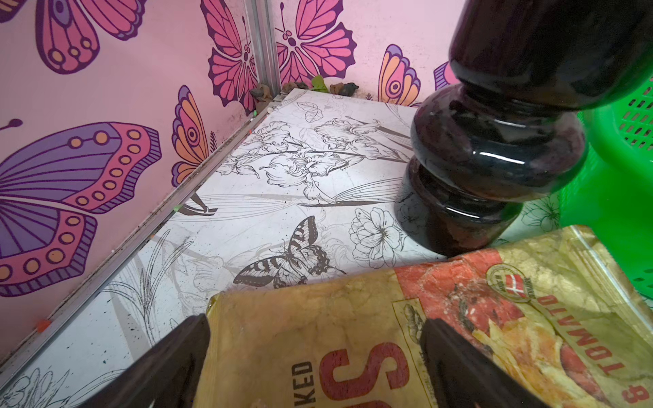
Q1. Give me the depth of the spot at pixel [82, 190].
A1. 8.8in

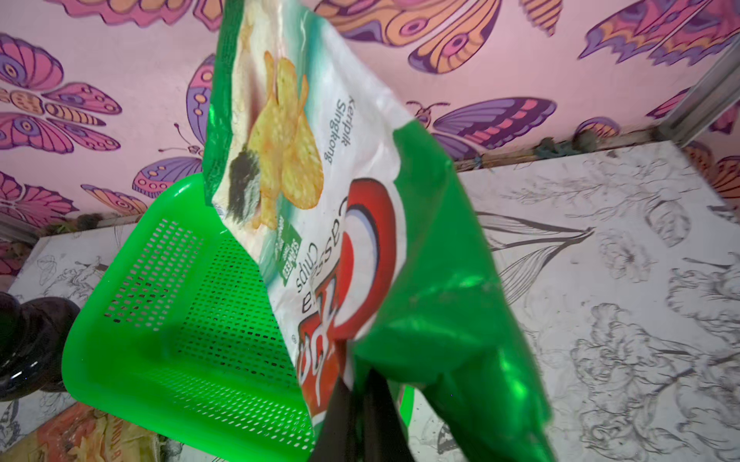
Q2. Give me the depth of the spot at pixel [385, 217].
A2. 3.6in

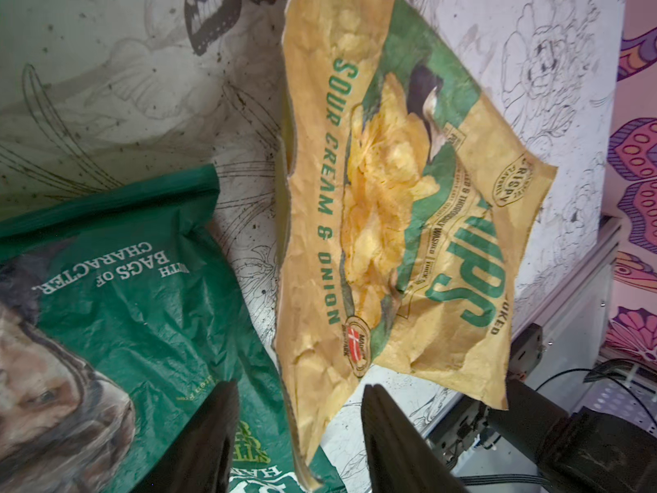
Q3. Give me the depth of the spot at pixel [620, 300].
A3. 19.8in

